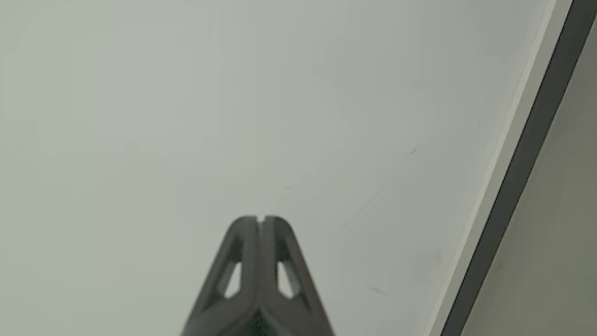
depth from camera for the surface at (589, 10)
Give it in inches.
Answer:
around 27.4 inches
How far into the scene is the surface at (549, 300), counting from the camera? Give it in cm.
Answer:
around 75.0 centimetres
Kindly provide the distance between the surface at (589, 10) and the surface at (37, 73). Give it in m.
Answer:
around 0.733 metres
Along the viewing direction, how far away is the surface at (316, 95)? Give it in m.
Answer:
around 0.710 metres
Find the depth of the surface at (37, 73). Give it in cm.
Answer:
around 64.5 centimetres
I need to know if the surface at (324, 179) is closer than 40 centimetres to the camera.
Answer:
no
